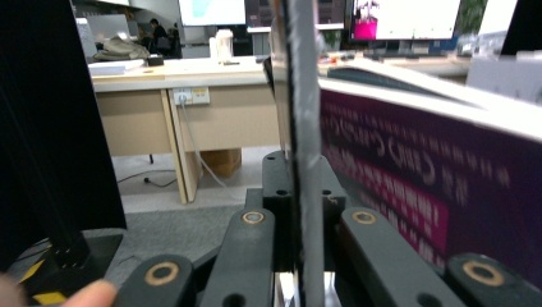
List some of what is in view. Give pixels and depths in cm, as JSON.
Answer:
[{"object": "purple cover", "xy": [423, 179], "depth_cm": 11.6}]

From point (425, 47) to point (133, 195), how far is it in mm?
2035

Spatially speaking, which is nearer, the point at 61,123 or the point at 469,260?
the point at 469,260

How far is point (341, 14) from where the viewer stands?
5.382 feet

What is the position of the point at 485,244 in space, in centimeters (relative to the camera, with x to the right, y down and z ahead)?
(7.2, 3.0, 9.1)

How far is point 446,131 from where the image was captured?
9.2cm

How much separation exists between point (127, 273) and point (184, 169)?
1.885ft

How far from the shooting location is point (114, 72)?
4.334ft

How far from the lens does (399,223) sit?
0.503 feet

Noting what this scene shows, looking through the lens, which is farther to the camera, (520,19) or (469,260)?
(520,19)

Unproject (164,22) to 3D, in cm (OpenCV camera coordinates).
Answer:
(-172.0, -213.6, 446.5)

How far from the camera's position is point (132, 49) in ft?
4.969

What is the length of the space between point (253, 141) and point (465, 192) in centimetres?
142.4

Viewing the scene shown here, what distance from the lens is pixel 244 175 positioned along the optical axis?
1.908 m

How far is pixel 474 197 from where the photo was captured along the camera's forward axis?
0.296 feet

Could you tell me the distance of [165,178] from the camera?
6.180ft

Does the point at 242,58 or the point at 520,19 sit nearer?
the point at 520,19

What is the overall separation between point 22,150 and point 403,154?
1197mm
